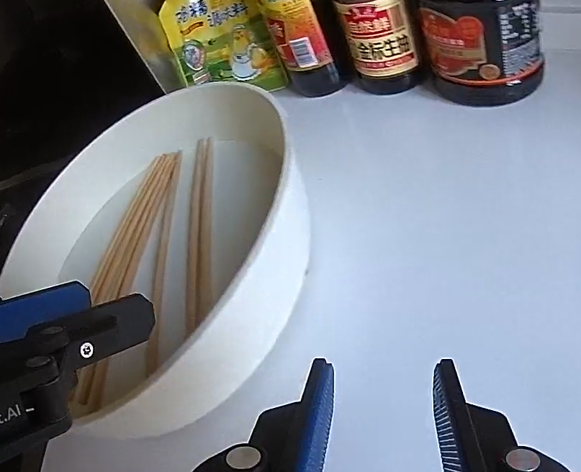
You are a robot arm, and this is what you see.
[request] Between point column 534, row 361 and point column 455, row 93, how much farther out is the latter?
A. 15.9in
B. 5.3in
C. 9.2in
[reply] B
[request] Between point column 509, row 156 and point column 223, row 123, how much farther out is the latter?
A. 3.5in
B. 13.6in
C. 6.8in
D. 1.7in
[reply] A
[request] Between point column 215, row 410 and point column 224, row 192, how much farther out is the latter?
A. 3.2in
B. 30.2in
C. 6.8in
D. 14.3in
[reply] A
[request] Guess how far point column 571, row 10 is from the lens.
A. 3.8in
B. 12.3in
C. 6.8in
D. 2.1in
[reply] B
[request] What's the distance between point column 571, row 10 and point column 224, row 192?
A. 13.9in
B. 7.5in
[reply] A
